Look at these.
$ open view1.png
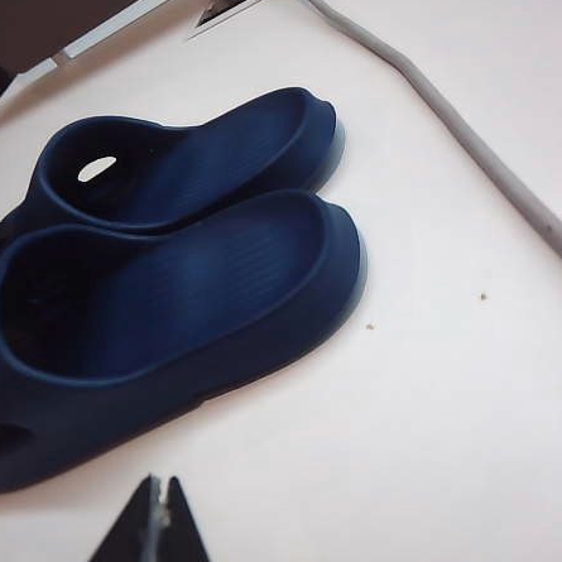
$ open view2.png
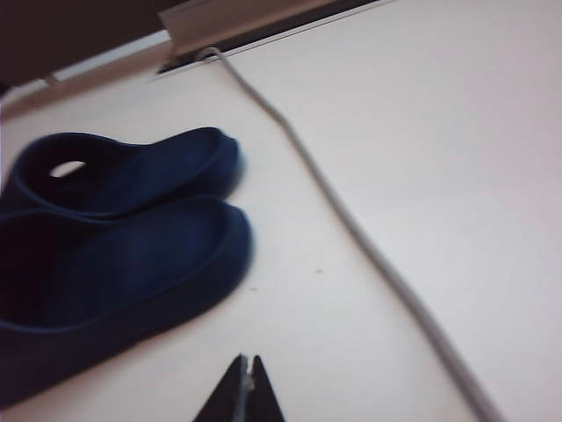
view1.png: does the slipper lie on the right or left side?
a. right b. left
b
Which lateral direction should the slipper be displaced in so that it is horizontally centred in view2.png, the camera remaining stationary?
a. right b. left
a
